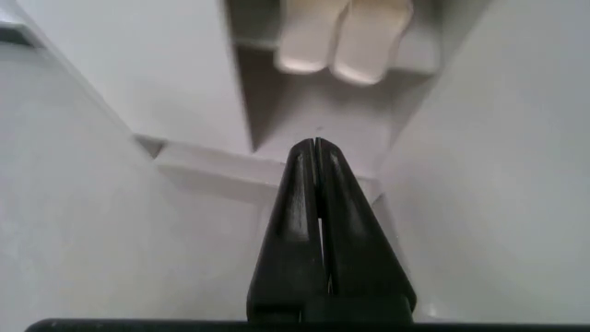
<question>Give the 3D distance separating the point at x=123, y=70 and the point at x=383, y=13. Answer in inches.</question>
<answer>around 17.2 in</answer>
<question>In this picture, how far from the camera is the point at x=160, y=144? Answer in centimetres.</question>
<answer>around 80.0 cm</answer>
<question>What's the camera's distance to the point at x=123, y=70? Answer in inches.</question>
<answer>around 20.5 in</answer>
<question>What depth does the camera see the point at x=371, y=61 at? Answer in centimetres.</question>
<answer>around 43.1 cm</answer>
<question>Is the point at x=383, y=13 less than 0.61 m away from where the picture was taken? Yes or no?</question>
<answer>yes</answer>
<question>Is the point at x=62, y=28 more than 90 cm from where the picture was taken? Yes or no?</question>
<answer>no</answer>
